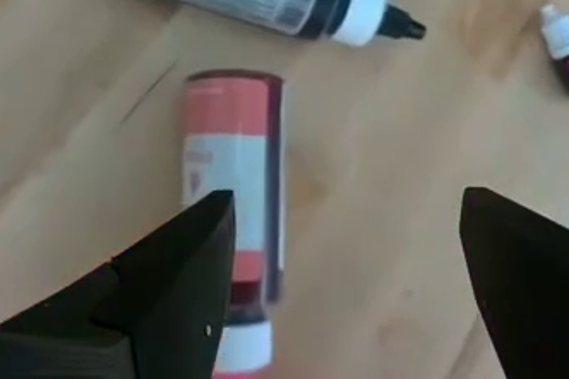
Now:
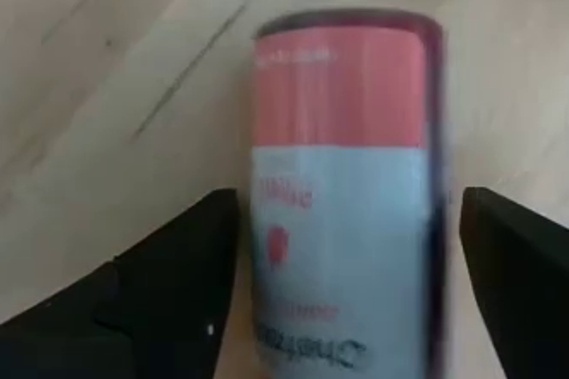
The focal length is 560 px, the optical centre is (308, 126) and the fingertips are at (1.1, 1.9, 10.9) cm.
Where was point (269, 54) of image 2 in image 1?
[195, 89]
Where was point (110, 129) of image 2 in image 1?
[99, 129]
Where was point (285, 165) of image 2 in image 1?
[199, 144]
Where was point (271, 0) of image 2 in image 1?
[188, 64]
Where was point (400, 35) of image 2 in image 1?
[256, 83]
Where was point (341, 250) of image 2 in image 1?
[221, 184]
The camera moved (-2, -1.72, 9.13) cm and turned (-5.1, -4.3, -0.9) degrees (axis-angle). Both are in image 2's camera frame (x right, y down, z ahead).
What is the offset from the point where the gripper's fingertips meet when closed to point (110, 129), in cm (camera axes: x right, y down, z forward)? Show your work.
Same point in image 1: (99, 129)
Lens distortion: small
Without the rotation = (99, 129) rotated by (5.1, 4.3, 0.9) degrees = (145, 77)
Shift in y = 77 − 129 = -52 px
Pixels from centre = 77 − 126 = -49 px
Depth = (focal length × move down − pixels from centre × move ahead) / shift = (560 × (-1.72) − (-49) × 9.13) / (-52) = (-963.2 − (-447.37)) / (-52) = -515.83 / (-52) = 9.9 cm
Right of the camera = (x − centre x) × depth / focal length = (110 − 308) × 9.9 / 560 = -3.5 cm
Down from the camera = (y − centre y) × depth / focal length = (129 − 126) × 9.9 / 560 = 0.1 cm
From the fingertips = (right, down, depth) − fingertips = (-3.5, 0.1, 9.9) − (1.1, 1.9, 10.9) = (-4.6, -1.8, -1.0) cm
Would closing now pinch that exact spot? no
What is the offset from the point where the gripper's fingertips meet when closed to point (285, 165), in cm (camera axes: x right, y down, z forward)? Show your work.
Same point in image 1: (199, 144)
Lens distortion: small
Without the rotation = (199, 144) rotated by (5.1, 4.3, 0.9) degrees = (242, 93)
Shift in y = 93 − 165 = -72 px
Pixels from centre = 93 − 126 = -33 px
Depth = (focal length × move down − pixels from centre × move ahead) / shift = (560 × (-1.72) − (-33) × 9.13) / (-72) = (-963.2 − (-301.29)) / (-72) = -661.91 / (-72) = 9.2 cm
Right of the camera = (x − centre x) × depth / focal length = (285 − 308) × 9.2 / 560 = -0.4 cm
Down from the camera = (y − centre y) × depth / focal length = (165 − 126) × 9.2 / 560 = 0.6 cm
From the fingertips = (right, down, depth) − fingertips = (-0.4, 0.6, 9.2) − (1.1, 1.9, 10.9) = (-1.5, -1.3, -1.7) cm
Would closing now pinch that exact spot? maybe
